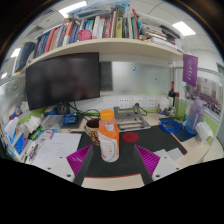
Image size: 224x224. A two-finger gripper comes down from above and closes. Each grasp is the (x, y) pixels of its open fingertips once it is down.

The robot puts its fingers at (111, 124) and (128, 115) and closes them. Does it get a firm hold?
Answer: No

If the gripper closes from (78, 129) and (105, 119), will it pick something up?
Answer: No

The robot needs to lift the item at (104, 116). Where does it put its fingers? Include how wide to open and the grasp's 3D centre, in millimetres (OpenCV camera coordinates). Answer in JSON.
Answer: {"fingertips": [[93, 124], [121, 121]], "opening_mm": 82, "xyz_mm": [-13, 32, 243]}

